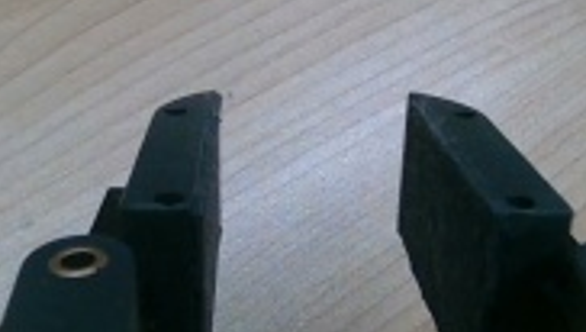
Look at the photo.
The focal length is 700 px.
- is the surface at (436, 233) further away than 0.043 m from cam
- Yes
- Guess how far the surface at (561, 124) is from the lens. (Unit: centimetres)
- 17.3 cm
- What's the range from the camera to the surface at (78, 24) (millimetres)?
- 179 mm
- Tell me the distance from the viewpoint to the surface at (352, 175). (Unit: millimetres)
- 162 mm
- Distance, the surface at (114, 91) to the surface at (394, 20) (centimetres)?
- 7.6 cm
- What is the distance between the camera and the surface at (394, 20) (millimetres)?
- 187 mm
